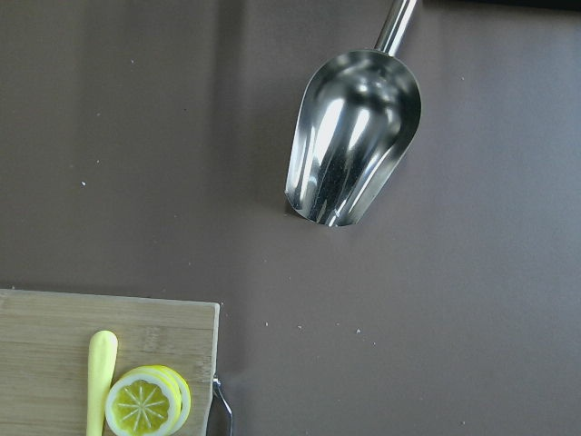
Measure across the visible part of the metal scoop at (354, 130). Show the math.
Actual span ≈ 16.3 cm
Opposite edges: (331, 226), (379, 34)
Span in the image = √((379 − 331)² + (226 − 34)²) = 198 px
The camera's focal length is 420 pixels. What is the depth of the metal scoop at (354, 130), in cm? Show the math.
Distance from the camera = focal length × actual span / span in the image = 420 × 16.3 / 198 = 34.6 cm
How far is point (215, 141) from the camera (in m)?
0.379
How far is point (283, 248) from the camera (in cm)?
37.5
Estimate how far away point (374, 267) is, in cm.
37.5
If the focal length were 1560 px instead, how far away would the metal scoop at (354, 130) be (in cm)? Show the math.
Distance from the camera = focal length × actual span / span in the image = 1560 × 16.3 / 198 = 128.4 cm
